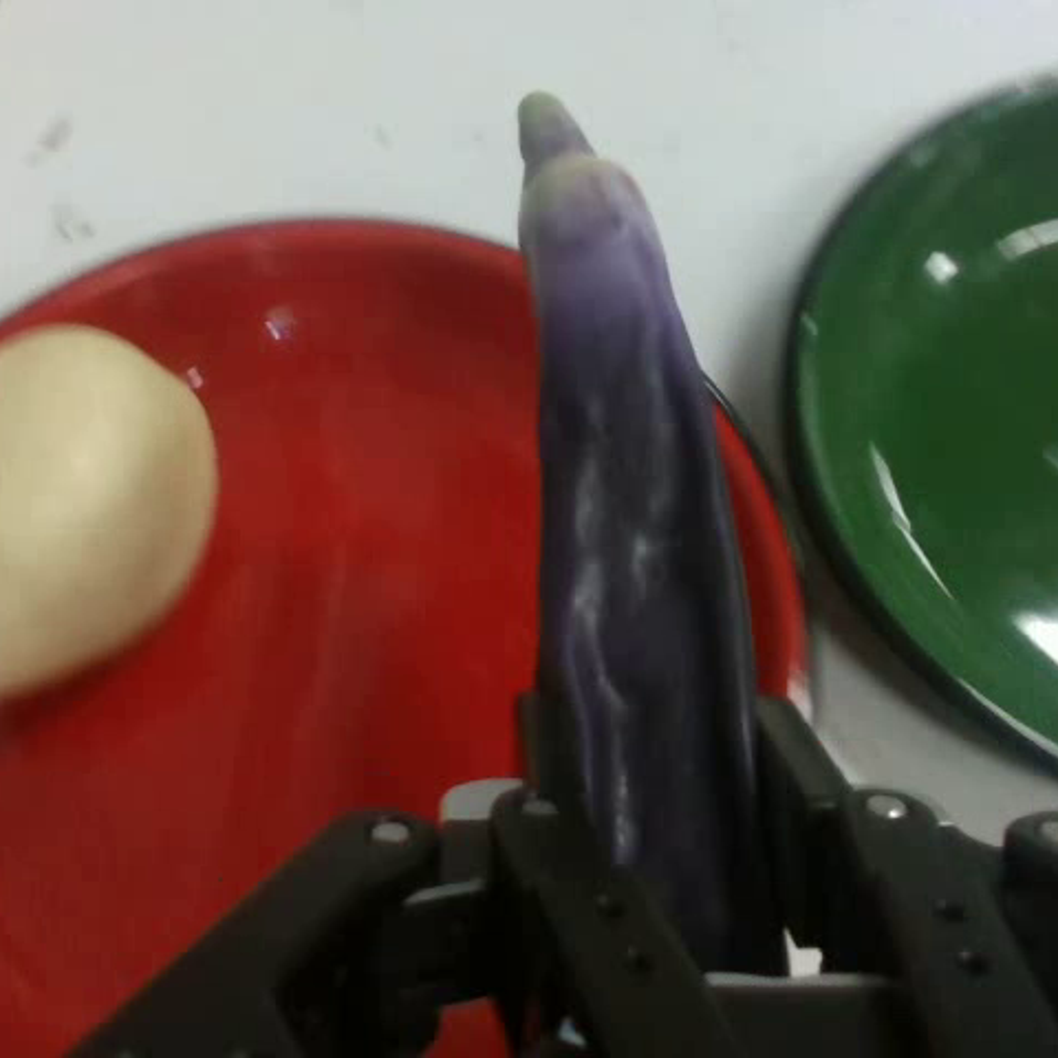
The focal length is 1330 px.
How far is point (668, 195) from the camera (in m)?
0.39
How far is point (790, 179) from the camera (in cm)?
39.0
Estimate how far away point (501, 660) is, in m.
0.33
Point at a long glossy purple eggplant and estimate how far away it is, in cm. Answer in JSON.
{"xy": [646, 649], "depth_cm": 16.8}
